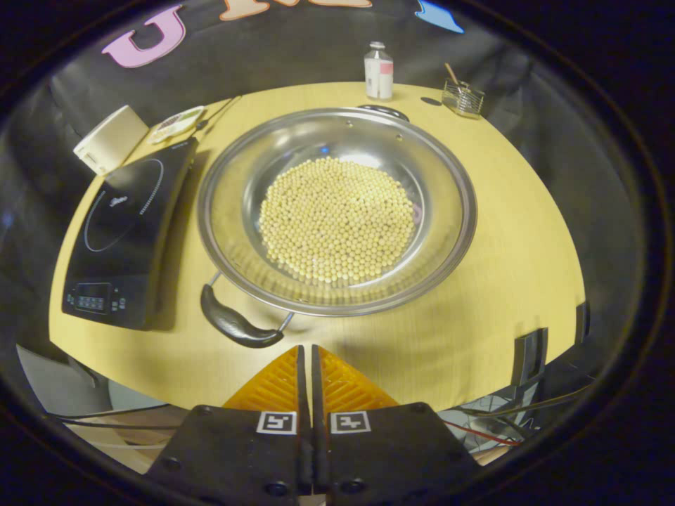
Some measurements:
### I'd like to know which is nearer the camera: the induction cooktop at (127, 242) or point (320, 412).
Point (320, 412)

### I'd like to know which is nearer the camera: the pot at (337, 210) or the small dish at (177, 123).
The pot

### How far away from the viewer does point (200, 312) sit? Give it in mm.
225 mm

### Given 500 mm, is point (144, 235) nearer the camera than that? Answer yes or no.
Yes

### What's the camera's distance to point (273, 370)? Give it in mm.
104 mm

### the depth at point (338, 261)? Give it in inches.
9.4 in

